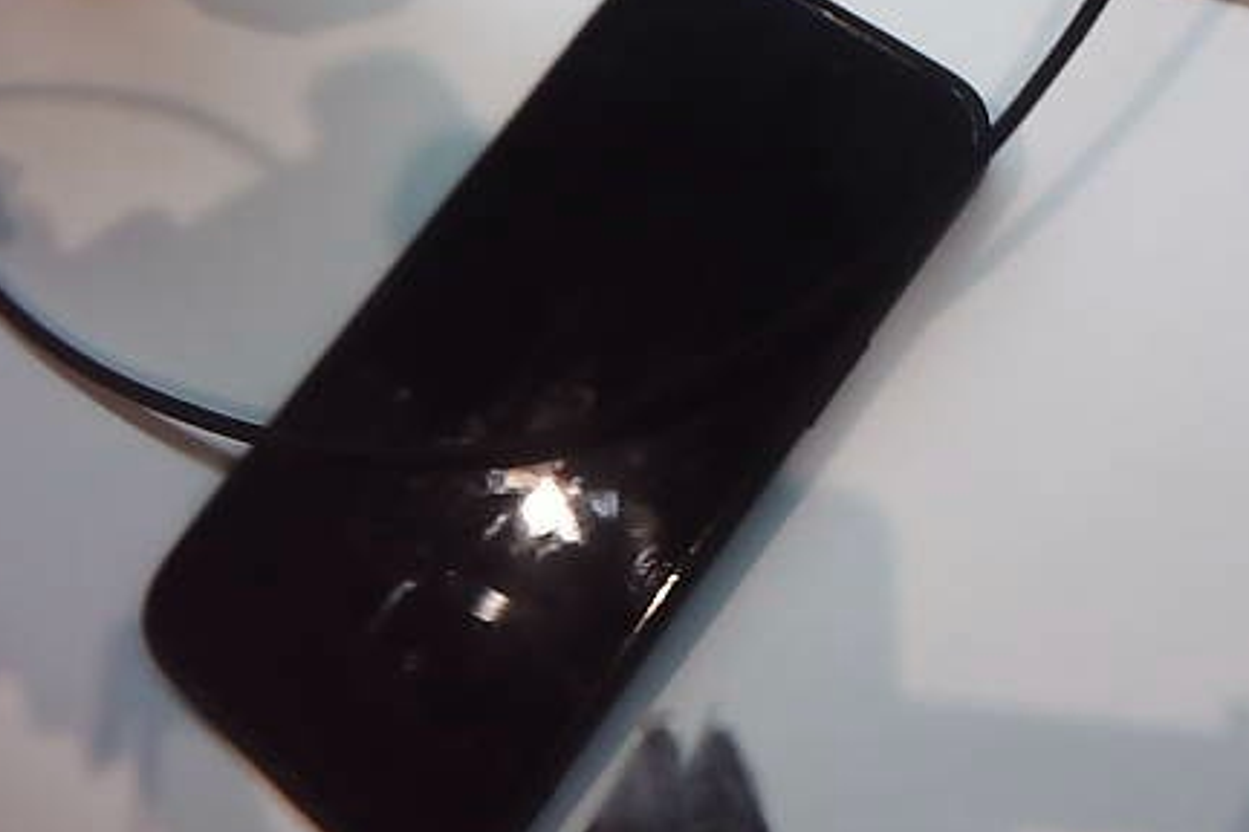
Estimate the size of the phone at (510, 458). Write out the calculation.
Physical span: about 16.3 cm
Opposite edges: (281, 785), (832, 3)
Apparent span = sqrt((832 - 281)^2 + (785 - 3)^2) = 957 px
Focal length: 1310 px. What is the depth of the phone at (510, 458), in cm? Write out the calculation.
Distance from the camera = focal length * physical span / apparent span = 1310 * 16.3 / 957 = 22.3 cm
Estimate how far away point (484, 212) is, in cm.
24.1
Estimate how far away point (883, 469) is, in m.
0.224
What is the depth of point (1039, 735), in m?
0.207
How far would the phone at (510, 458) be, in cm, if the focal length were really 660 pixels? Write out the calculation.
Distance from the camera = focal length * physical span / apparent span = 660 * 16.3 / 957 = 11.2 cm
